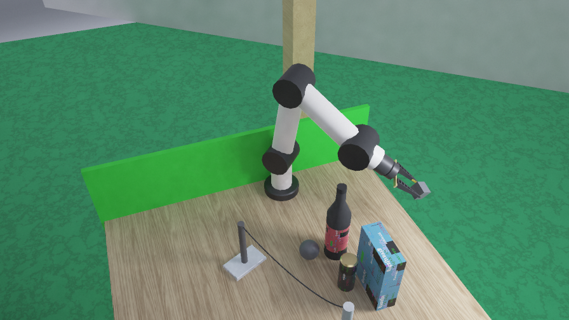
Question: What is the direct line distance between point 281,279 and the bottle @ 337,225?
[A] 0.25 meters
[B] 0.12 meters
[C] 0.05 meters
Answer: A

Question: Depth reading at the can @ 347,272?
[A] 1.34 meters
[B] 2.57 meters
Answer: A

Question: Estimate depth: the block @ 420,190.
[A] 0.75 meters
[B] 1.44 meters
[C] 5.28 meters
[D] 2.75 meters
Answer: B

